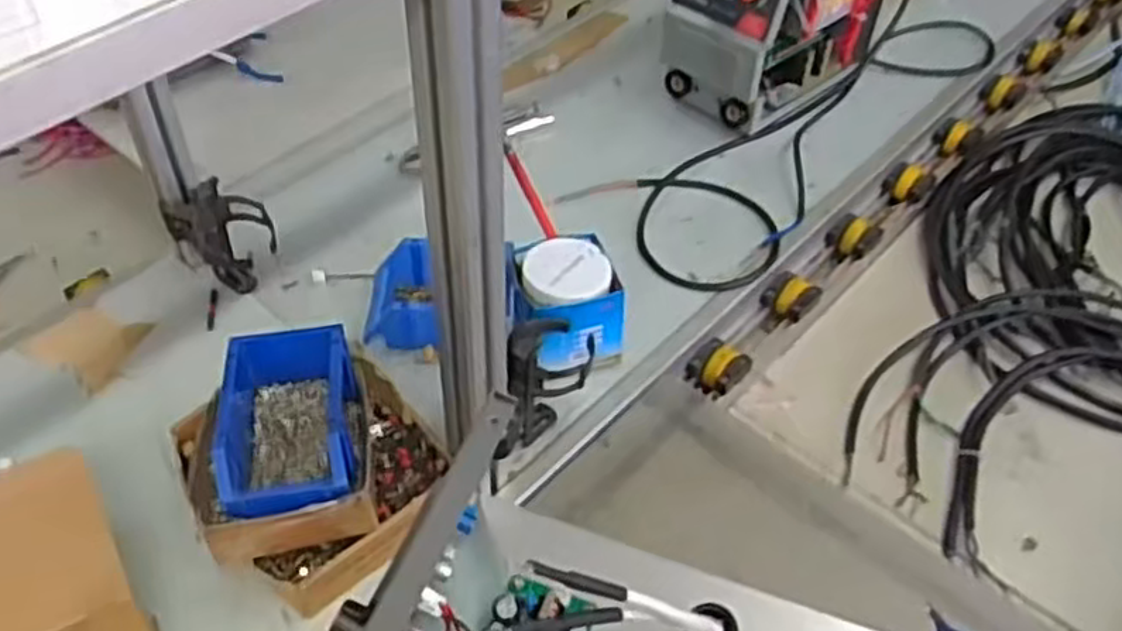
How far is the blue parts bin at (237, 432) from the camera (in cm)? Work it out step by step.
Endpoints: (284, 331), (284, 514)
Physical size ≈ 15.4 cm
Apparent size = 514 − 331 = 183 px
Focal length ≈ 930 px
Distance = focal length × physical size / apparent size = 930 × 15.4 / 183 = 78.3 cm
